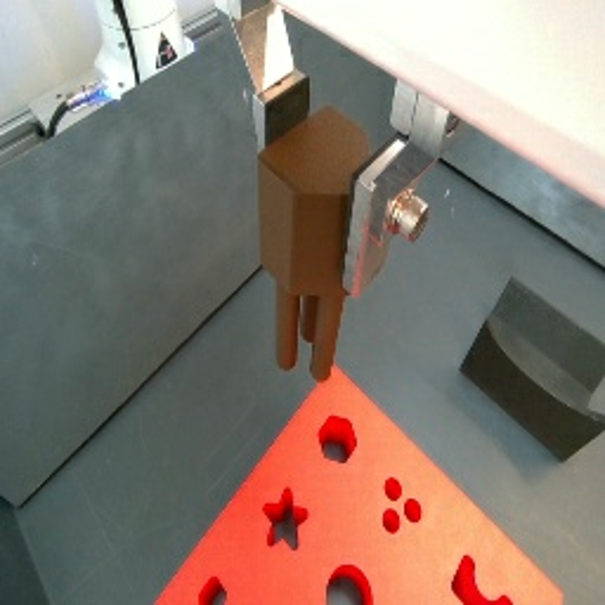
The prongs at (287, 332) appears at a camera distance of 18.9 centimetres.
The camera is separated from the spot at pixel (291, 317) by 18.4 centimetres.
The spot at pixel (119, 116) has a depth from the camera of 38.5 centimetres.
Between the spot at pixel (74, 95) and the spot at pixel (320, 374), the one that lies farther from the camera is the spot at pixel (74, 95).
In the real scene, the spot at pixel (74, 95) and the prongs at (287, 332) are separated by 61.1 centimetres, point to point.
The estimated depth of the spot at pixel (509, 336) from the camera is 43.4 centimetres.
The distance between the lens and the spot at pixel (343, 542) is 29.8 centimetres.
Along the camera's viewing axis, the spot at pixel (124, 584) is 32.8 centimetres out.
